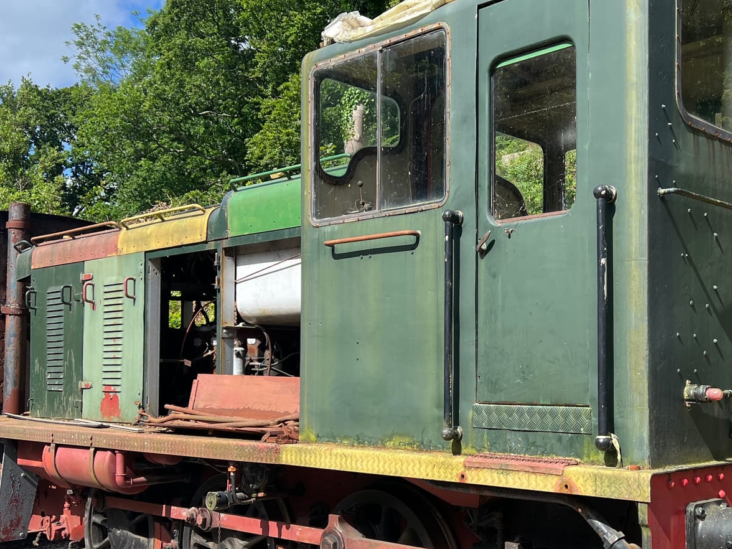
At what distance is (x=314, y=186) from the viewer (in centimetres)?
491

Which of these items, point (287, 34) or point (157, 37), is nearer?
point (287, 34)

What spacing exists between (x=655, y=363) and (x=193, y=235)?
4.14 m

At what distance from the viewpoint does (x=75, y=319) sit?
8.00m

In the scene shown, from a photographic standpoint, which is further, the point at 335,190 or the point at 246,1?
the point at 246,1

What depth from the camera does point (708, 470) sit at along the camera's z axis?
348cm

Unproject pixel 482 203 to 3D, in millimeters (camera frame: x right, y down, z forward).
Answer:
(538, -327, 3998)

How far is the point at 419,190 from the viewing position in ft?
14.3

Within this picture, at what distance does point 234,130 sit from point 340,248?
2752cm

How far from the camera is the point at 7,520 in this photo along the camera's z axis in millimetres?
7985

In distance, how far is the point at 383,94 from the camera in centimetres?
460

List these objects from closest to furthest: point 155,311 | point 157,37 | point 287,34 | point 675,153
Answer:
point 675,153, point 155,311, point 287,34, point 157,37

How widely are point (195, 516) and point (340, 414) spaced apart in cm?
175

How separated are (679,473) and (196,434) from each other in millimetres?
3542

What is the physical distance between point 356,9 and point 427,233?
16563 millimetres

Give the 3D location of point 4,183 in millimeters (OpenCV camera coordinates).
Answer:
(-14361, -3588, 36959)

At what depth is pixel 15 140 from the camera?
5150cm

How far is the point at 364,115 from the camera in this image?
188 inches

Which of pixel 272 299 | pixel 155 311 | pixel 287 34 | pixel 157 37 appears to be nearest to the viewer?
pixel 272 299

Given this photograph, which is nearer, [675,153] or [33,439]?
[675,153]

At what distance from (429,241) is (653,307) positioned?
1.22 m

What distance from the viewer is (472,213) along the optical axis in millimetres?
4027

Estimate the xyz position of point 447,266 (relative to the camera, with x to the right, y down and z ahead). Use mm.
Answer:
(383, -38, 4024)
